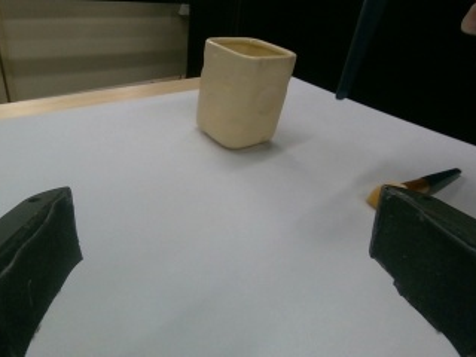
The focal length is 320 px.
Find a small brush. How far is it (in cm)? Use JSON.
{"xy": [423, 182], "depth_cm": 34.1}
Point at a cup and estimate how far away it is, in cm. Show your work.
Pixel: (244, 92)
Opposite edges: (200, 87), (284, 99)
Size in pixels = sqrt((284 - 200)^2 + (99 - 87)^2) = 85 px
True size: about 9.6 cm
Depth = focal length * true size / size in pixels = 320 * 9.6 / 85 = 36.1 cm
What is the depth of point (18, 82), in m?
1.373
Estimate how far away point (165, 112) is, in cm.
44.5
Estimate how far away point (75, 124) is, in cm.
38.7
